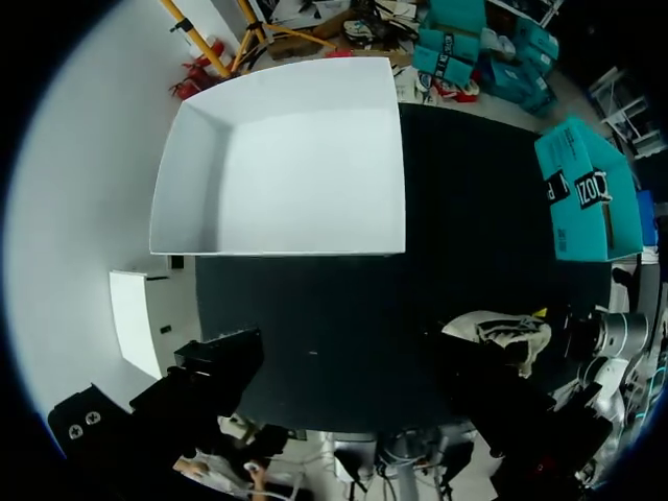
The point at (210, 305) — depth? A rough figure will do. 39 cm
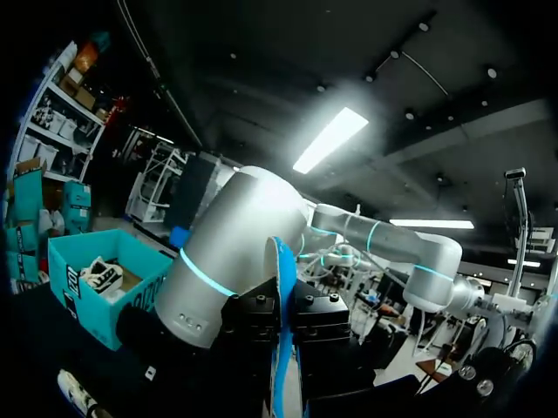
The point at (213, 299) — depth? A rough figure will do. 13 cm
